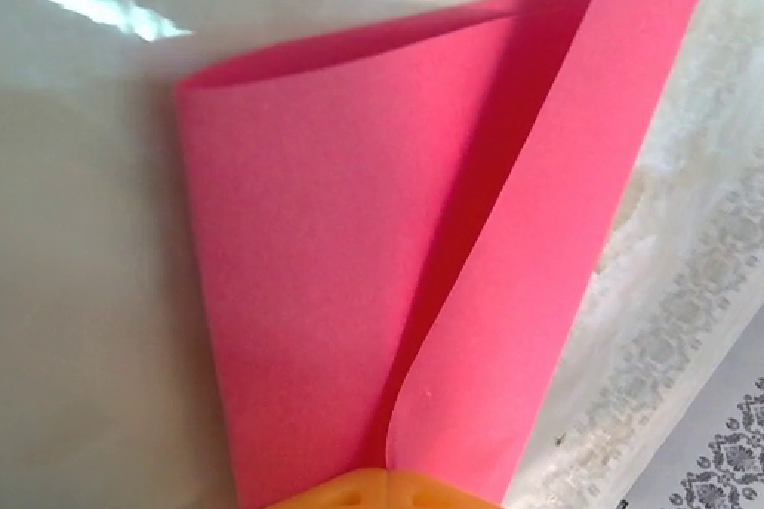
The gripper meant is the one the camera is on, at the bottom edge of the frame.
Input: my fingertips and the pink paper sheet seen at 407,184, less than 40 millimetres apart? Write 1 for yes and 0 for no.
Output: 0
